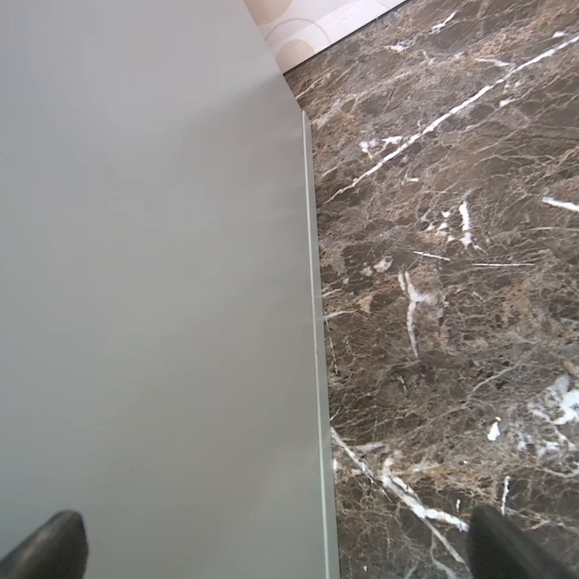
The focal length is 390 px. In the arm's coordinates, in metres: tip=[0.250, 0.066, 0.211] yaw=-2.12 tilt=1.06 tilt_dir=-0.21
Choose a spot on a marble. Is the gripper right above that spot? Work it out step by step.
Marble: at (566, 263)
Where the gripper would land: (433, 531)
Error right in the image ≈ 0.117 m
Error up in the image ≈ 0.151 m
Image right, in the arm's axes = (cos(yaw), sin(yaw)) = (cos(-2.12), sin(-2.12)) = (-0.522, -0.853)
Image up, in the arm's axes = (-sin(yaw), cos(yaw)) = (0.853, -0.522)
Move = error right × image right + error up × image up = 0.117 × (-0.522, -0.853) + 0.151 × (0.853, -0.522) = (0.068, -0.179) m
New position = tip + move = (0.250, 0.066) + (0.068, -0.179) = (0.318, -0.113) m
Length of the move = √(0.068² + (-0.179)²) = 0.191 m
Lined up (within 0.02 m)? 0.191 ≥ 0.02, so no
